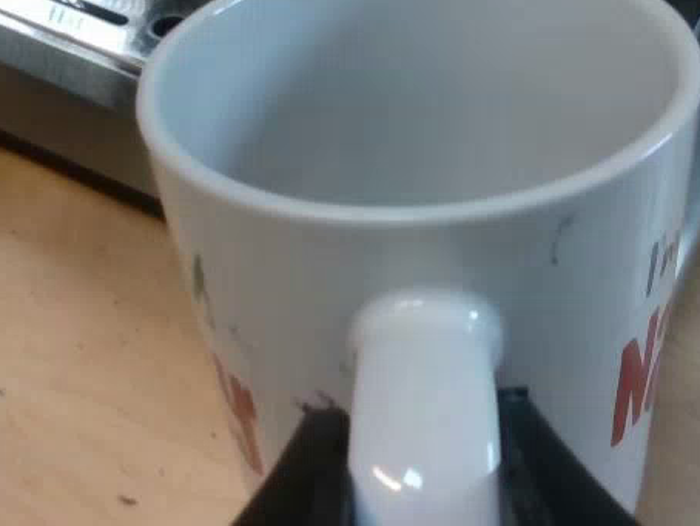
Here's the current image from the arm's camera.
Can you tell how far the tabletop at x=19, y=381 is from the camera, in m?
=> 0.289 m.
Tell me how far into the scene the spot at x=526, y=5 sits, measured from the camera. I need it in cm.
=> 16.7 cm.
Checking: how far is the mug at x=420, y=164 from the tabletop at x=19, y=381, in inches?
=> 6.3 in.
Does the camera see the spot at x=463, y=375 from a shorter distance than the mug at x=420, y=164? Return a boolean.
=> True
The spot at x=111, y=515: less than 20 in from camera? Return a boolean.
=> True
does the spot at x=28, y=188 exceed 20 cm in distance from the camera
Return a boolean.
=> True
